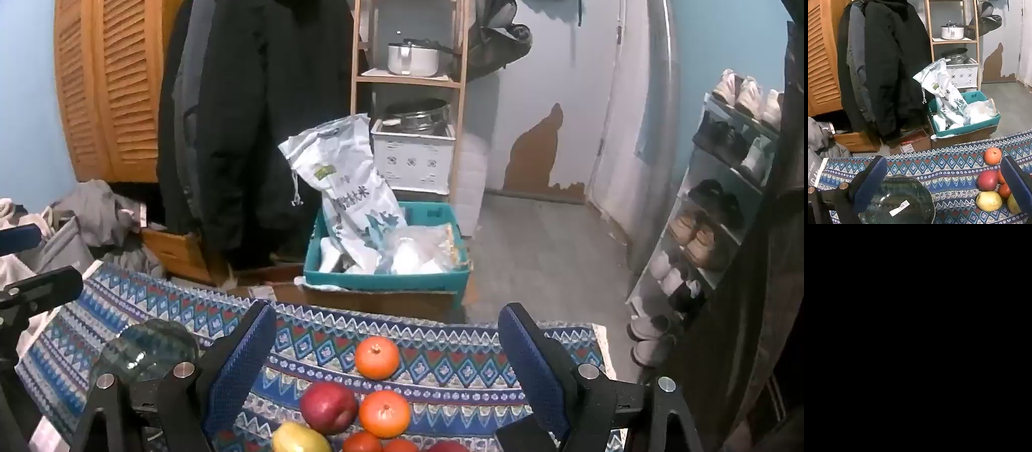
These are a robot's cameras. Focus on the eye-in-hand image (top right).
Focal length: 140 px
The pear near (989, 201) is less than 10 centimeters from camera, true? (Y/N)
N.
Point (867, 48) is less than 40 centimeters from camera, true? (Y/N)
N.
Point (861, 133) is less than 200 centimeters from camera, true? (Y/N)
Y.
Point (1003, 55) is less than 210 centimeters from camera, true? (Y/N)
Y.
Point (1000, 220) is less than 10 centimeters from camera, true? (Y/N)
N.
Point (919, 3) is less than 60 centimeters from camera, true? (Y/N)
N.
